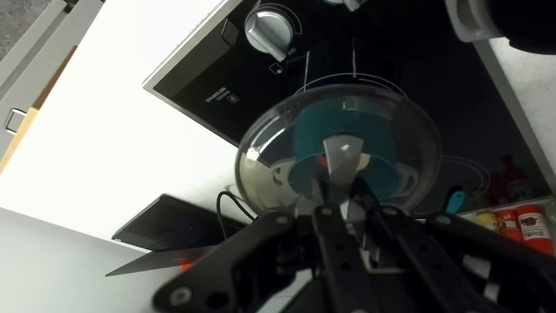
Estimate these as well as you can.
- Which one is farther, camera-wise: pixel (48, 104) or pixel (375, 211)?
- pixel (48, 104)
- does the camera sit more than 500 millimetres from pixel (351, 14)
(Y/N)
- N
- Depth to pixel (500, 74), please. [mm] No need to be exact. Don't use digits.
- two hundred ninety-four millimetres
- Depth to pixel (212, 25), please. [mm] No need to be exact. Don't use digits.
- two hundred eighty-six millimetres
